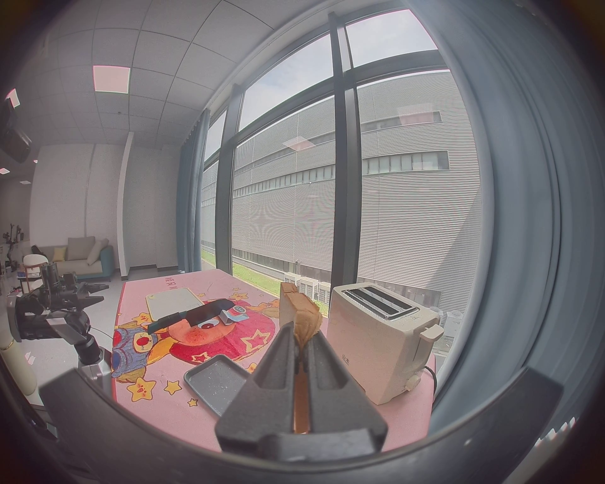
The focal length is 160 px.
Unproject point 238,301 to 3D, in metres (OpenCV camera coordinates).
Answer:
(-0.254, 0.238, 0.596)

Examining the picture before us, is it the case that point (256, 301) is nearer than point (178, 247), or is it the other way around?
point (256, 301)

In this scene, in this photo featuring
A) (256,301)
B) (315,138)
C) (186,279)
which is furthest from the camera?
(315,138)

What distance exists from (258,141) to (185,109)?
1.933 meters

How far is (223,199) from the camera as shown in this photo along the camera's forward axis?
1608 mm

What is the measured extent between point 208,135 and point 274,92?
161.2 centimetres

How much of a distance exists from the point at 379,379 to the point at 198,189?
254.0 cm

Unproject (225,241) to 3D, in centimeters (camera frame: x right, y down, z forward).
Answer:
(-83.5, 0.6, 165.6)

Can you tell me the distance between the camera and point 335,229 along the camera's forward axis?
762 millimetres

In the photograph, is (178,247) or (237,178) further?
(178,247)

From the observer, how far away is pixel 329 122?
0.843 meters

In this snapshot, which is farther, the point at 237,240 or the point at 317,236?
the point at 237,240

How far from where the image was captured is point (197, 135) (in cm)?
187.2

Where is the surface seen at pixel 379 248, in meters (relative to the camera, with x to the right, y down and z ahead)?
(0.354, 0.038, 0.725)

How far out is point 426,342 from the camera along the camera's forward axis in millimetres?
206

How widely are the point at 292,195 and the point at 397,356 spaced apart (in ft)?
3.373

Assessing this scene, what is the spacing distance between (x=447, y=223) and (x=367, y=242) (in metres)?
0.365

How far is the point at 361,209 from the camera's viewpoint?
0.769 m

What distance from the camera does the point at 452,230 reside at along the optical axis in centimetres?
50.6

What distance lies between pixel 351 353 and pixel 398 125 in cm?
89.2

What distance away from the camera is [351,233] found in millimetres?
750

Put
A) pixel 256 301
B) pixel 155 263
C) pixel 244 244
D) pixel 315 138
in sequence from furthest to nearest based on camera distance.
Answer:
1. pixel 155 263
2. pixel 244 244
3. pixel 315 138
4. pixel 256 301

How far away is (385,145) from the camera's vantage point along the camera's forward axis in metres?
0.654
